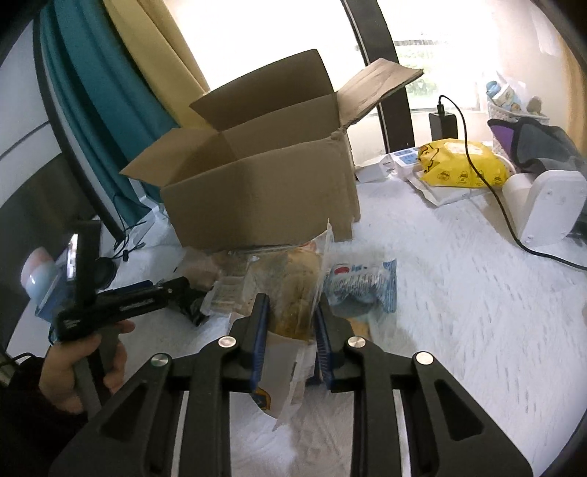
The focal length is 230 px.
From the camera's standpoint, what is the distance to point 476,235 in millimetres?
190

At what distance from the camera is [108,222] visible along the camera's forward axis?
1.800 ft

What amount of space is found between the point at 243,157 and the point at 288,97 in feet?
0.58

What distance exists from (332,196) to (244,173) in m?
0.10

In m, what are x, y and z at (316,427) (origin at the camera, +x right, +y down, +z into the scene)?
(0.020, 0.138, 0.124)

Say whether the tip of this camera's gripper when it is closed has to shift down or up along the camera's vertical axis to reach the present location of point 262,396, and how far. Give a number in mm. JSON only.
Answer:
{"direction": "down", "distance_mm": 52}

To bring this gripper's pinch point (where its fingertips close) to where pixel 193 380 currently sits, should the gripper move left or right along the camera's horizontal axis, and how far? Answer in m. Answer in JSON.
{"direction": "left", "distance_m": 0.031}

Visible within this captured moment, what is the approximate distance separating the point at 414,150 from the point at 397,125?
0.406 feet

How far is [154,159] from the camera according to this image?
33.9 centimetres

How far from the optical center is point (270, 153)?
22.4 cm

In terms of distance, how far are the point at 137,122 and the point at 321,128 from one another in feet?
1.50

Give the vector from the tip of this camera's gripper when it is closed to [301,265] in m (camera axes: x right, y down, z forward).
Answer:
(0.005, -0.024, -0.012)

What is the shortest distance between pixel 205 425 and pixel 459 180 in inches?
12.51

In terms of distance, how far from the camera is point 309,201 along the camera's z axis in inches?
9.40

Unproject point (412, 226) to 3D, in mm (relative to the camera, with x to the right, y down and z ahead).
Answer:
(148, -17, 243)

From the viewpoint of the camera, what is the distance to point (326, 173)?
22.1 cm

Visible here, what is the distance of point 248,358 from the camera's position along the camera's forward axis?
0.07m

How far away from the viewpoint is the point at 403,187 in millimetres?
307

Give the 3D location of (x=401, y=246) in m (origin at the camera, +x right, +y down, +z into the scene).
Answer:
(0.124, 0.007, 0.227)

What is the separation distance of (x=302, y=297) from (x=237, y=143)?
44.6cm

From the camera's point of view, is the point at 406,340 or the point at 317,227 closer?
the point at 406,340

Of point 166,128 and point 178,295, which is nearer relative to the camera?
point 178,295

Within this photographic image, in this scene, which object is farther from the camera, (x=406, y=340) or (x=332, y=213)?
(x=332, y=213)

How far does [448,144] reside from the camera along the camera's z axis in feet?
0.75

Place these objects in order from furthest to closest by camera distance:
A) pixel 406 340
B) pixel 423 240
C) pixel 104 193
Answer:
pixel 104 193 > pixel 423 240 > pixel 406 340

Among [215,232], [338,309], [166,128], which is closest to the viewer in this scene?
[338,309]

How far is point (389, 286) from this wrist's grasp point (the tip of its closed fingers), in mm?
96
